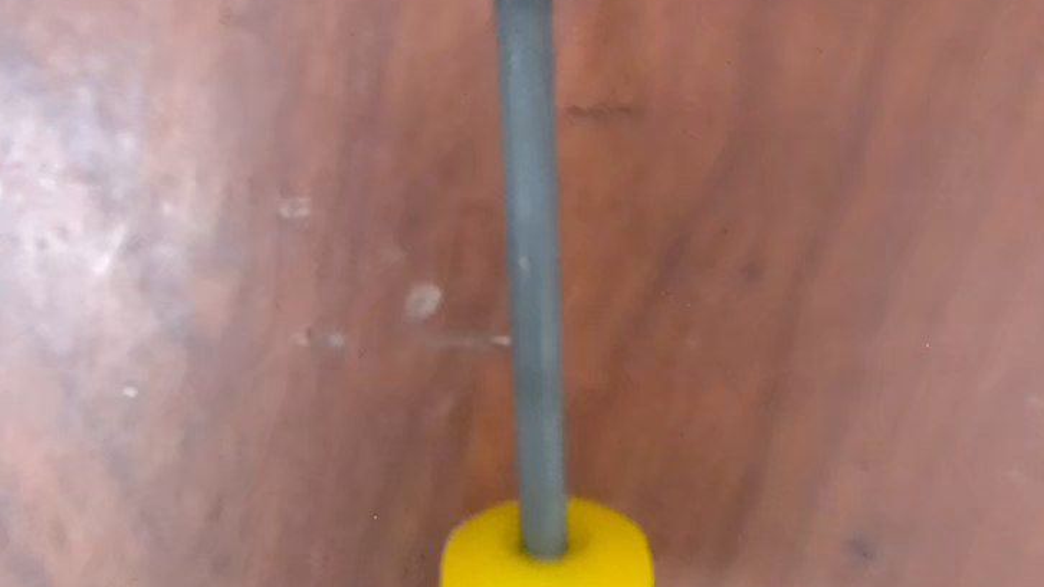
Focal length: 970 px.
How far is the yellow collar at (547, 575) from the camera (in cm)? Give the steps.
Physical size ≈ 1.9 cm
Edges: (441, 580), (654, 571)
Apparent size = sqrt((654 - 441)^2 + (580 - 571)^2) = 213 px
Depth = focal length * physical size / apparent size = 970 * 1.9 / 213 = 8.7 cm
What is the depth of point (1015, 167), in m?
0.09
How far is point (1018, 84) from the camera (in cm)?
8.8
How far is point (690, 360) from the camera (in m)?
0.09
